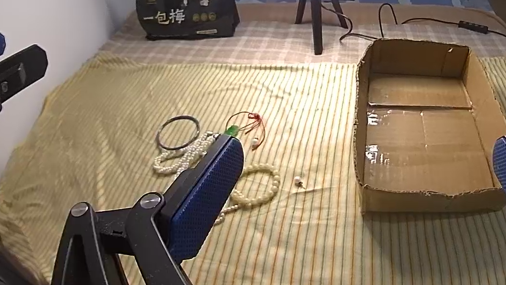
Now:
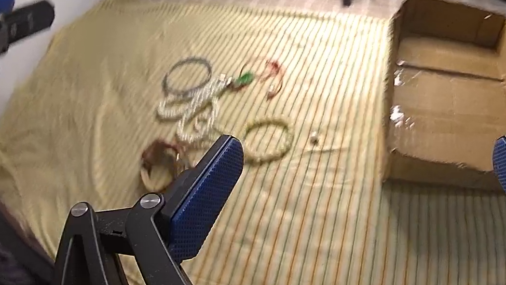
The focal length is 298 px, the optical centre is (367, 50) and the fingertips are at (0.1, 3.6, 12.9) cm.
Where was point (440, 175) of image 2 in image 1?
[414, 203]
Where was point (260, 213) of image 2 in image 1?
[256, 251]
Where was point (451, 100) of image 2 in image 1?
[422, 133]
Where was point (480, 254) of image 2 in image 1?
[462, 270]
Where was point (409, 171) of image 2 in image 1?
[385, 203]
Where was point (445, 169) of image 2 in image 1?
[416, 198]
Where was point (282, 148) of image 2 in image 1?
[270, 193]
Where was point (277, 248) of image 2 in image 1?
[274, 281]
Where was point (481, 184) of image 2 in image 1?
[454, 207]
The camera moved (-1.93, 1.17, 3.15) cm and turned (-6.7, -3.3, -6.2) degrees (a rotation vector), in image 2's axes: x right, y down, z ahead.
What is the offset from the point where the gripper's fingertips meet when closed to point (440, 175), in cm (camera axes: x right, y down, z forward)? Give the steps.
Match in image 1: (414, 203)
Lens distortion: too large to triangulate
Depth by eye ≈ 23.1 cm
Right of the camera ≈ 6.1 cm
Down from the camera ≈ 10.5 cm
From the fingertips = (right, down, depth) - fingertips = (6.1, 10.5, 23.1) - (0.1, 3.6, 12.9) = (6.0, 6.9, 10.2) cm
Between the fingers? no
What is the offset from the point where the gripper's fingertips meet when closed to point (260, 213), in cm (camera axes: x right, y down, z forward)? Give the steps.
Match in image 1: (256, 251)
Lens distortion: too large to triangulate
Depth by eye ≈ 22.7 cm
Right of the camera ≈ -9.7 cm
Down from the camera ≈ 14.7 cm
From the fingertips = (right, down, depth) - fingertips = (-9.7, 14.7, 22.7) - (0.1, 3.6, 12.9) = (-9.8, 11.1, 9.8) cm
Between the fingers? no
